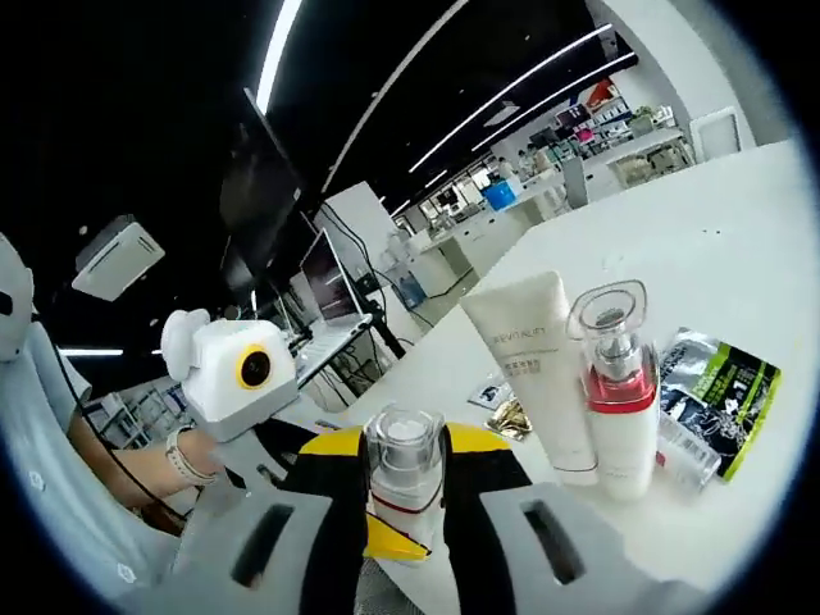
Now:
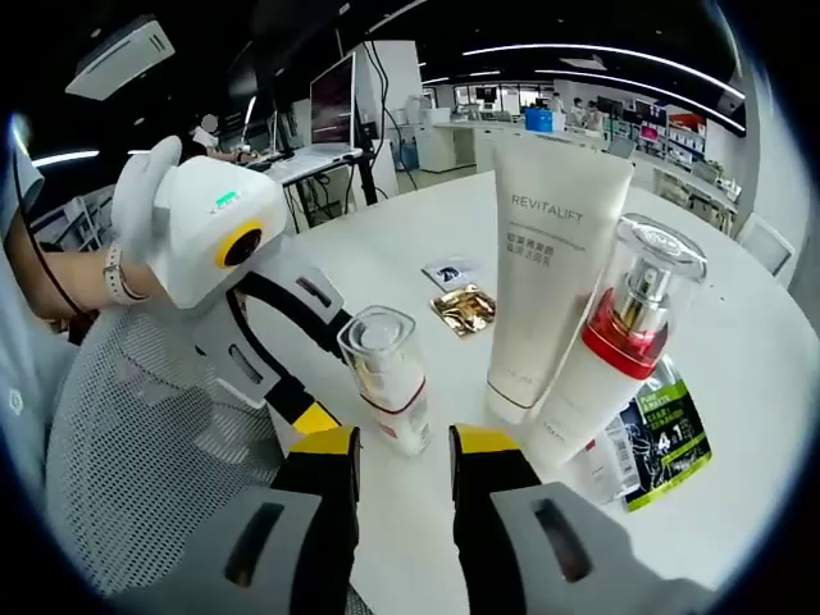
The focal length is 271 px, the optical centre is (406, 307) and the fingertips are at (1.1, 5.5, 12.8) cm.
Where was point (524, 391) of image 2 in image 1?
[582, 459]
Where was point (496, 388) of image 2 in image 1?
[562, 468]
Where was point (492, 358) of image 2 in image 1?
[545, 449]
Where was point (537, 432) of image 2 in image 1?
[607, 481]
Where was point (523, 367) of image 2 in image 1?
[569, 444]
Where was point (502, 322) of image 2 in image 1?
[536, 422]
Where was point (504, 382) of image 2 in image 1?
[564, 461]
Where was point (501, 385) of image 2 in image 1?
[564, 464]
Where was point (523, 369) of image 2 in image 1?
[570, 445]
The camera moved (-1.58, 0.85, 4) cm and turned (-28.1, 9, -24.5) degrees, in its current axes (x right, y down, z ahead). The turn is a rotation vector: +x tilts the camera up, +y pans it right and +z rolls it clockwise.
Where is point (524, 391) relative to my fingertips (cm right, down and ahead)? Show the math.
Match in image 1: (582, 459)
Lens distortion: too large to triangulate
Estimated depth ≈ 15.0 cm
Right of the camera ≈ 7.3 cm
Down from the camera ≈ 5.2 cm
From the fingertips = (right, down, depth) - fingertips = (7.3, 5.2, 15.0) - (1.1, 5.5, 12.8) = (6.2, -0.3, 2.2) cm
If I closed now, would that point be between the fingertips? no
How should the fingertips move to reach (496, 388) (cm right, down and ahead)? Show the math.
Match in image 1: (562, 468)
Lens distortion: too large to triangulate
Estimated depth ≈ 17.1 cm
Right of the camera ≈ 6.1 cm
Down from the camera ≈ 5.5 cm
From the fingertips = (right, down, depth) - fingertips = (6.1, 5.5, 17.1) - (1.1, 5.5, 12.8) = (5.0, 0.0, 4.3) cm
If I closed now, would that point be between the fingertips? no
